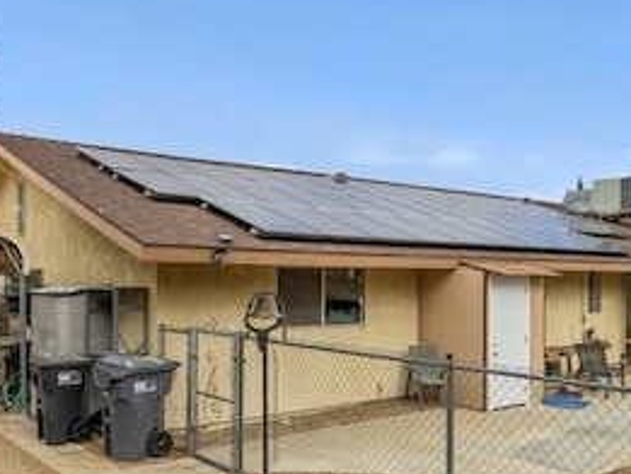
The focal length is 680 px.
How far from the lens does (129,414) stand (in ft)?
23.0

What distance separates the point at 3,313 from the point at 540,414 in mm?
8956

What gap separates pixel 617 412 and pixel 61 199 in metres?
8.48

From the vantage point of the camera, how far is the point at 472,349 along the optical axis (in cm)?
1043

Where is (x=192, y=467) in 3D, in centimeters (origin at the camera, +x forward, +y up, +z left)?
(677, -239, 129)

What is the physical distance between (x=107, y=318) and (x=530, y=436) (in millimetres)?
5514

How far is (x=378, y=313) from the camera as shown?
418 inches

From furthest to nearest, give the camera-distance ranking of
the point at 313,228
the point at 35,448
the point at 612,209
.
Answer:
the point at 612,209
the point at 313,228
the point at 35,448

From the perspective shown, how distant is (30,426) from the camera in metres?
8.51

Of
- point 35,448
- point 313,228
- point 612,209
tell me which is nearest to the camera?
point 35,448

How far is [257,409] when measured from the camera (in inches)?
357

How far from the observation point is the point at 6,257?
10673mm

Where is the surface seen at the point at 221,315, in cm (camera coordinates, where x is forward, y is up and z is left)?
(880, -104, 126)

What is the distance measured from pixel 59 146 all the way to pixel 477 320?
25.2ft

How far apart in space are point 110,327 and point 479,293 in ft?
17.7

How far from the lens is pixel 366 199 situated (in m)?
13.4

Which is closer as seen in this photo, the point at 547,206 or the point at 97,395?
the point at 97,395

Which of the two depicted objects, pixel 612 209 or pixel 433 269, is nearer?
pixel 433 269

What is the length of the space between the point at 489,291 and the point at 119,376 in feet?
19.2

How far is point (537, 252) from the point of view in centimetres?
1260

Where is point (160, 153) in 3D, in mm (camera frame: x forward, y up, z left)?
(13236, 1604, 3075)

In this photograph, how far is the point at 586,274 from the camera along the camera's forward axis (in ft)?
46.1
